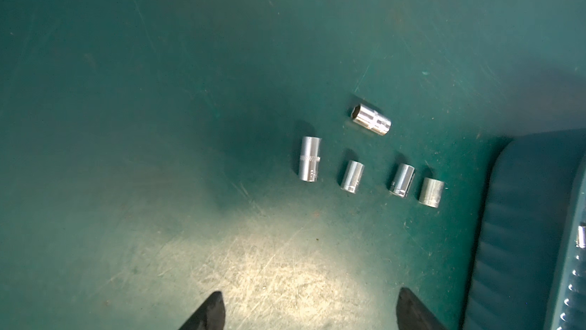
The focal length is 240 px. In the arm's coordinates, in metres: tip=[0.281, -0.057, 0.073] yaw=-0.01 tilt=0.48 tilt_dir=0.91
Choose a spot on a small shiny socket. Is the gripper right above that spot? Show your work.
Small shiny socket: pixel (355, 168)
Spot straight below the gripper: (284, 224)
Error right in the image ≈ 0.047 m
Error up in the image ≈ 0.032 m
Image right, in the arm's axes = (cos(yaw), sin(yaw)) = (cos(-0.01), sin(-0.01)) = (1.000, -0.010)
Image up, in the arm's axes = (-sin(yaw), cos(yaw)) = (0.010, 1.000)
Move = error right * image right + error up * image up = 0.047 * (1.000, -0.010) + 0.032 * (0.010, 1.000) = (0.047, 0.032) m
Target = tip + move = (0.281, -0.057) + (0.047, 0.032) = (0.328, -0.025) m
Distance to move = sqrt(0.047^2 + 0.032^2) = 0.057 m
Lined up (within 0.02 m)? 0.057 >= 0.02, so no
